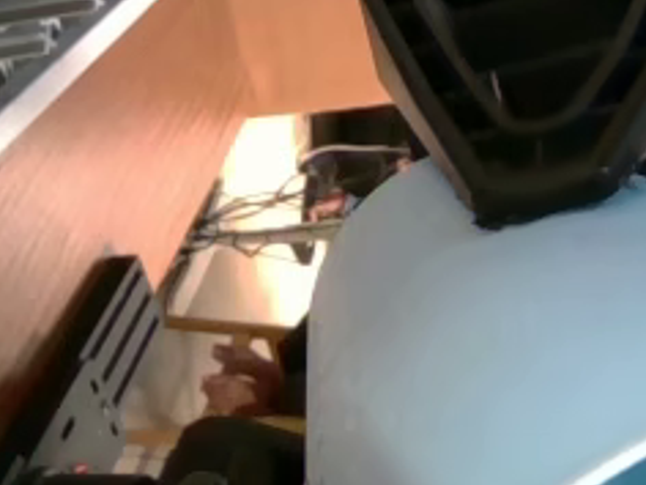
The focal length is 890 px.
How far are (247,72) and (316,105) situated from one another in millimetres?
77

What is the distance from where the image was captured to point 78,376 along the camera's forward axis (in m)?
0.509

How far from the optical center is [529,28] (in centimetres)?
14.5

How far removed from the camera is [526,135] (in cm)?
9.9

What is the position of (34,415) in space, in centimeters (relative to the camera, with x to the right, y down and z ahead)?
(-15.5, 9.2, 48.2)

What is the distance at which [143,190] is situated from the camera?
64.7cm

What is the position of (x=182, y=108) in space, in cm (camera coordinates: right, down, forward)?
(-11.5, -11.0, 72.2)

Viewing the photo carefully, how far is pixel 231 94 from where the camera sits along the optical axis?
841mm

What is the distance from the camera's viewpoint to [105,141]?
23.49 inches

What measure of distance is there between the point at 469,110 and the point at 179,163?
2.036ft

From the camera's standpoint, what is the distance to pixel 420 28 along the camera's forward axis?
0.138 m

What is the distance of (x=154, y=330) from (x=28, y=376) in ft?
0.411

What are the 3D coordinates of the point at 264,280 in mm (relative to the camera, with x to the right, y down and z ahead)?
(-201, 129, 3074)

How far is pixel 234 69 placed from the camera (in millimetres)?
854

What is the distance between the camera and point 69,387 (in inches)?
19.61
